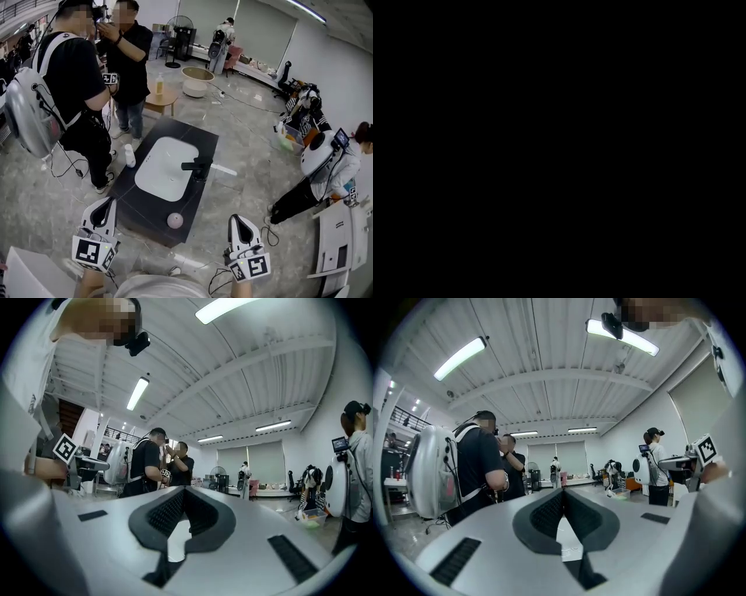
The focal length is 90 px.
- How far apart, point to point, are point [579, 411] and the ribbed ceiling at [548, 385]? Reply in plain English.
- ~1.42 m
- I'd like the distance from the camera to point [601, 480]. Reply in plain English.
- It's about 4.11 m away.
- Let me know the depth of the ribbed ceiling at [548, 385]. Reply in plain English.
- It's 1.70 m away.
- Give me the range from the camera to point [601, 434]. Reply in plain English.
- Estimated at 4.76 m.
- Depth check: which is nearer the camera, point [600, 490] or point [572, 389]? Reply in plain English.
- Going with point [572, 389].
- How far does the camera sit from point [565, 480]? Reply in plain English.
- Close to 4.17 m.
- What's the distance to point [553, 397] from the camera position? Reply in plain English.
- It's roughly 2.08 m from the lens.
